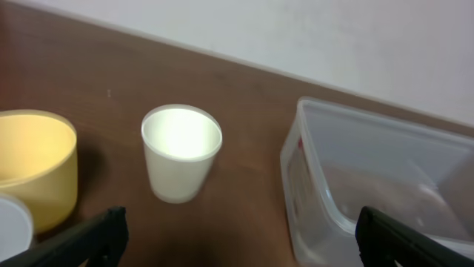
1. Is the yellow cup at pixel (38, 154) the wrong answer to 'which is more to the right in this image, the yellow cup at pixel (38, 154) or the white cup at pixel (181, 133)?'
Yes
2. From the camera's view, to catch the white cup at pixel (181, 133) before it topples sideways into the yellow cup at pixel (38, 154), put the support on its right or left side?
Left
